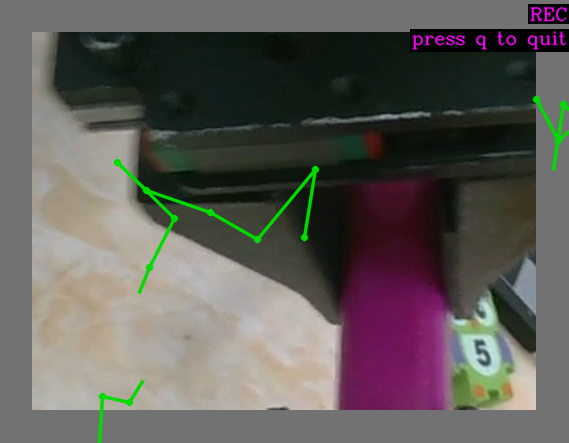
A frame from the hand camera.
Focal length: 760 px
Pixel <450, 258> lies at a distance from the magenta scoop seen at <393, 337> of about 2.1cm.
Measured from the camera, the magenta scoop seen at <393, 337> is 14.1cm away.
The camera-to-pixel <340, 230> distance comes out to 14.9cm.
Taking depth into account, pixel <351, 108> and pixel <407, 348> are 6.4cm apart.
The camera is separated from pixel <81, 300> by 31.0cm.
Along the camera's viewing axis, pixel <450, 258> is 13.0cm out.
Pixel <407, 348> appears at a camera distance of 14.0cm.
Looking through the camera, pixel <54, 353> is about 29.3cm away.
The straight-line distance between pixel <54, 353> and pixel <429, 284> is 19.0cm.
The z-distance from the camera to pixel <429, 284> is 14.6cm.
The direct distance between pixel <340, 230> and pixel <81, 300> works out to 18.7cm.
